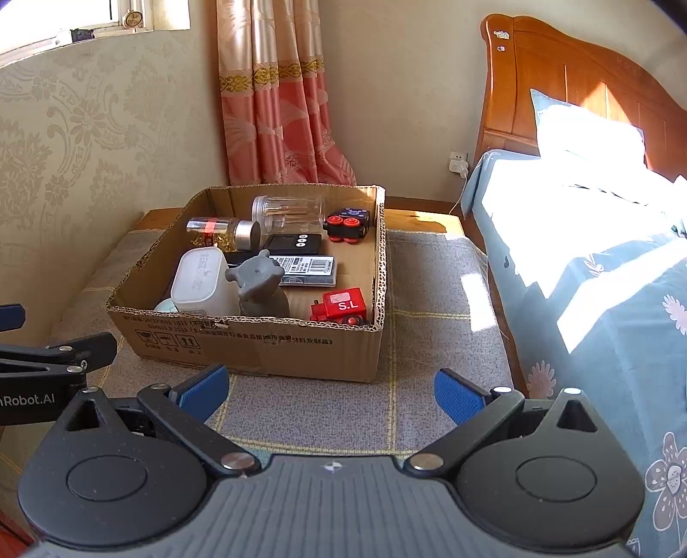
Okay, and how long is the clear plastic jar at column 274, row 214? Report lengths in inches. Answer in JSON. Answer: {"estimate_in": 3.6}
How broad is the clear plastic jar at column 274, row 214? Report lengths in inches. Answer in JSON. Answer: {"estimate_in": 1.9}
